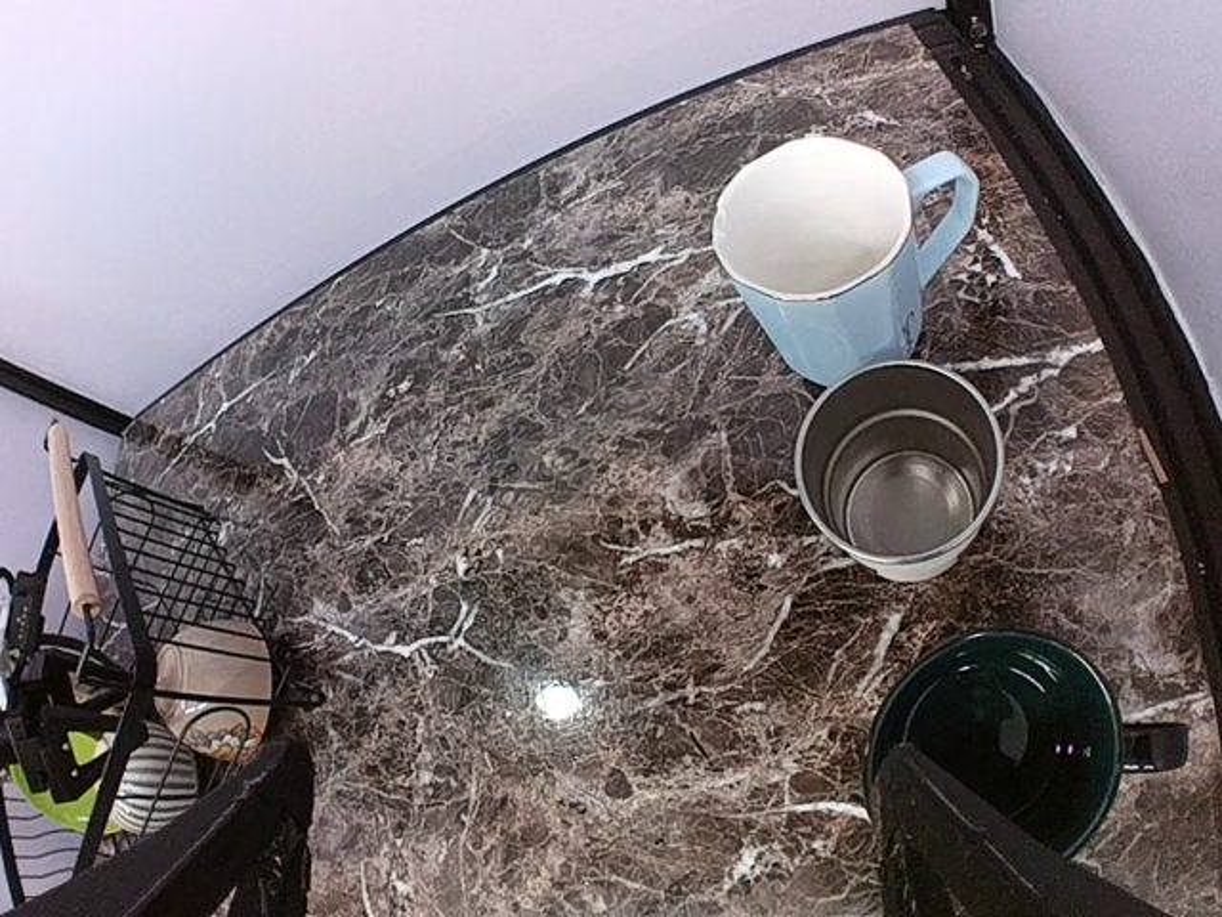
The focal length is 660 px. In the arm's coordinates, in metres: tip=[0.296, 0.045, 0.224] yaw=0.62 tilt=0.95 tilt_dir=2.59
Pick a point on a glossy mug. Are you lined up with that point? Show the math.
Glossy mug: pixel (1012, 711)
Spot straight below the gripper: (823, 734)
Gap right in the picture ≈ 0.088 m
Gap up in the picture ≈ -0.001 m
Picture right, in the arm's axes = (cos(yaw), sin(yaw)) = (cos(0.62), sin(0.62)) = (0.814, 0.581)
Picture up, in the arm's axes = (-sin(yaw), cos(yaw)) = (-0.581, 0.814)
Move = gap right × picture right + gap up × picture up = 0.088 × (0.814, 0.581) + (-0.001) × (-0.581, 0.814) = (0.072, 0.050) m
Target = tip + move = (0.296, 0.045) + (0.072, 0.050) = (0.368, 0.095) m
Distance to move = √(0.072² + 0.050²) = 0.088 m
Lined up (within 0.02 m)? 0.088 ≥ 0.02, so no
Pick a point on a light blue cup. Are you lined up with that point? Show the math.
Light blue cup: pixel (816, 247)
Spot straight below the gripper: (823, 734)
Gap right in the picture ≈ 0.038 m
Gap up in the picture ≈ 0.192 m
Picture right, in the arm's axes = (cos(yaw), sin(yaw)) = (cos(0.62), sin(0.62)) = (0.814, 0.581)
Picture up, in the arm's axes = (-sin(yaw), cos(yaw)) = (-0.581, 0.814)
Move = gap right × picture right + gap up × picture up = 0.038 × (0.814, 0.581) + 0.192 × (-0.581, 0.814) = (-0.081, 0.178) m
Target = tip + move = (0.296, 0.045) + (-0.081, 0.178) = (0.215, 0.223) m
Distance to move = √((-0.081)² + 0.178²) = 0.196 m
Lined up (within 0.02 m)? 0.196 ≥ 0.02, so no
